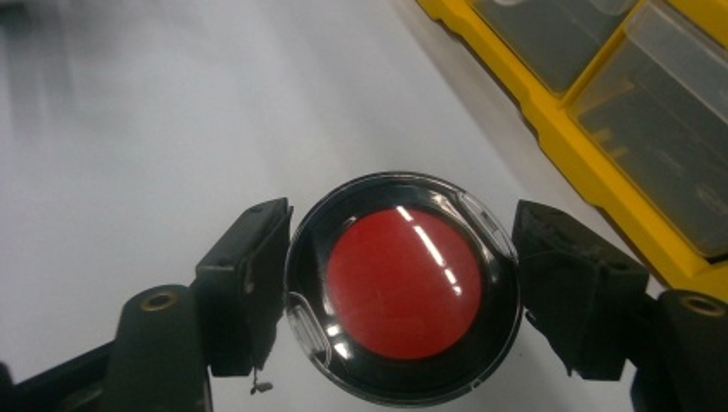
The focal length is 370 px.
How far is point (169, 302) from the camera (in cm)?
6.5
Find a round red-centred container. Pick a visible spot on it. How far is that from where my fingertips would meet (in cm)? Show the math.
Where the fingertips would meet: at (392, 227), depth ≈ 11.2 cm
Round red-centred container: at (402, 302), depth ≈ 7.7 cm
Forward = object depth - fingertip depth = 7.7 - 11.2 = -3.5 cm
Right of the fingertips ≈ -0.1 cm
Down from the fingertips ≈ 1.4 cm
Total distance = √(forward² + right² + down²) = √((-3.5)² + (-0.1)² + 1.4²) = 3.8 cm
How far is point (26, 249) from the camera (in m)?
0.211
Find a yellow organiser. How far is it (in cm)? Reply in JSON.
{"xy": [610, 66], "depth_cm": 20.2}
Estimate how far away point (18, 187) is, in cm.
22.7
